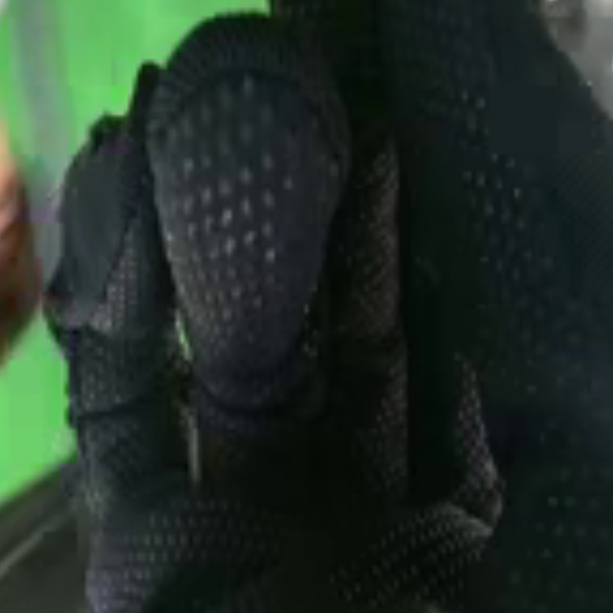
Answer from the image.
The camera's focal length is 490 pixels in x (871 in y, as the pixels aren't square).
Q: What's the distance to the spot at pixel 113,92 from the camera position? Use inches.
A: 42.3 inches
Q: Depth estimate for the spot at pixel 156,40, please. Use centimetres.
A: 109.8 centimetres
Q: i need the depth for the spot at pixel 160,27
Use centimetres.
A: 109.5 centimetres
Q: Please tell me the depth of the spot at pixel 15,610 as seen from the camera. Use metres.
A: 2.318 metres
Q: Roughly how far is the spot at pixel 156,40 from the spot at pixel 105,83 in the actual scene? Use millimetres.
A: 129 millimetres
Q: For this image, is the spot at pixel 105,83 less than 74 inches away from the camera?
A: yes
